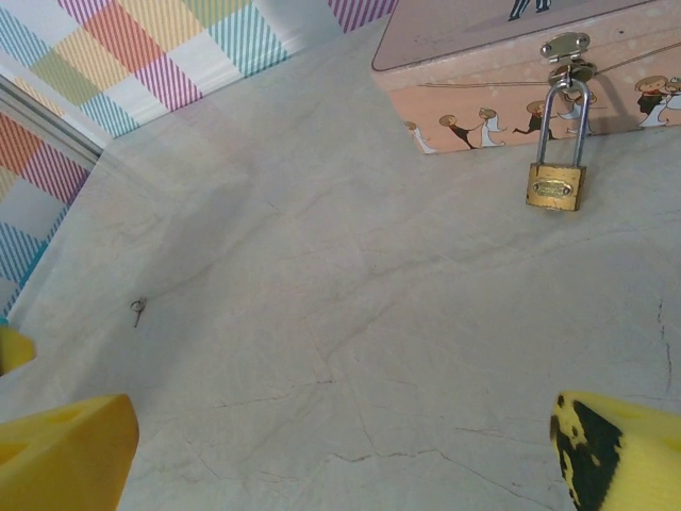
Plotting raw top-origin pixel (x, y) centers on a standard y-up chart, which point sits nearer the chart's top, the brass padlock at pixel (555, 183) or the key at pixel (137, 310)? The key
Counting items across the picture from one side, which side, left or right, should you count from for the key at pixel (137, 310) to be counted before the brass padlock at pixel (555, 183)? Left
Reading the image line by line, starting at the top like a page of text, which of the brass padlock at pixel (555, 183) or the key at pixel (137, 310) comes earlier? The brass padlock
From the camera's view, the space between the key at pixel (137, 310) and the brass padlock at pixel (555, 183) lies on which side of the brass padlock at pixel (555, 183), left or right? Left
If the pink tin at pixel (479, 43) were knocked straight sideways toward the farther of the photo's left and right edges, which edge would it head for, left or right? Left
